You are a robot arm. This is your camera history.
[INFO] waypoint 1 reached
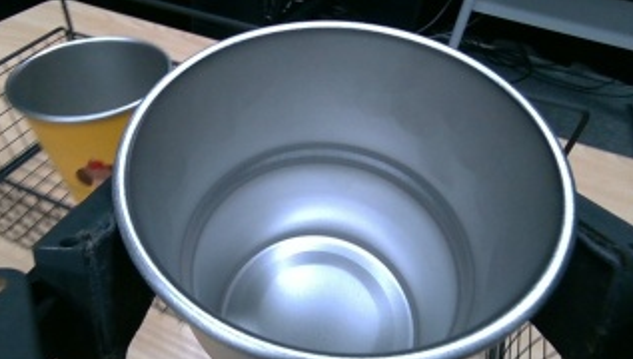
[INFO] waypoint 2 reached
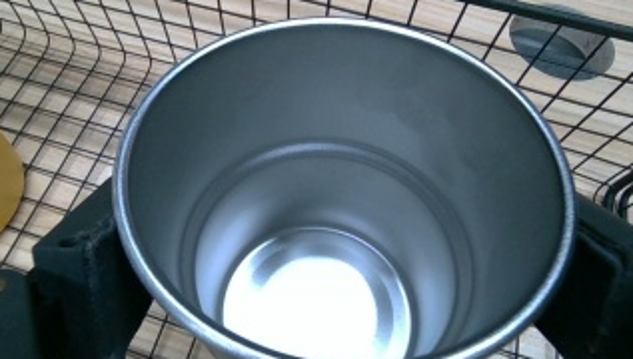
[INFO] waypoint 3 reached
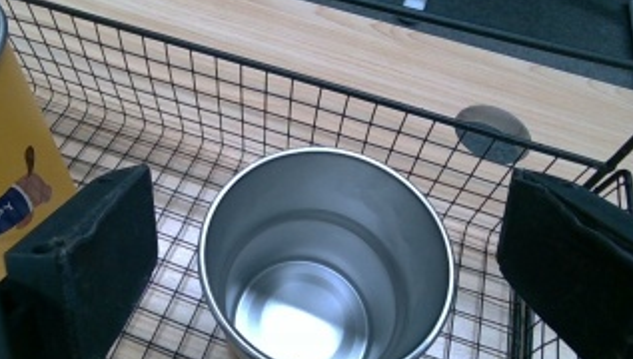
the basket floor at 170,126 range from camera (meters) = 0.26
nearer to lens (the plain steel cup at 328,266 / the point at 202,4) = plain steel cup at 328,266
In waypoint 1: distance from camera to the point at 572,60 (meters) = 1.85
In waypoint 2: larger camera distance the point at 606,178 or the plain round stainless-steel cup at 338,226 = point at 606,178
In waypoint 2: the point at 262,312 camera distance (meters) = 0.11
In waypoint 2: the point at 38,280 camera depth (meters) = 0.06
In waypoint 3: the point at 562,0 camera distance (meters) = 1.53
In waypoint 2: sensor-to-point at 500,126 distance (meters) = 0.08
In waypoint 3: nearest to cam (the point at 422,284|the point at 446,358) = point at 422,284
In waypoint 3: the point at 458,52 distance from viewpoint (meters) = 0.33
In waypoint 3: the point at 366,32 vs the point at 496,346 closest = point at 496,346
